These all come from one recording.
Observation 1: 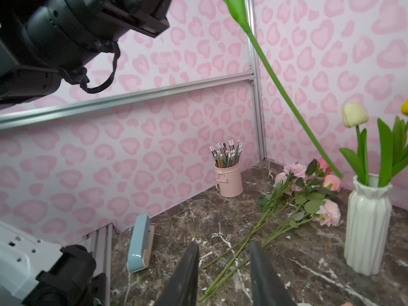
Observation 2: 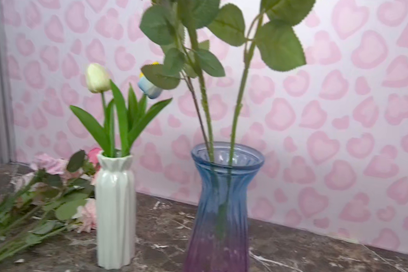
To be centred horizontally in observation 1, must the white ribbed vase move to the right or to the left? left
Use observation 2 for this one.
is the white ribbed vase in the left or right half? left
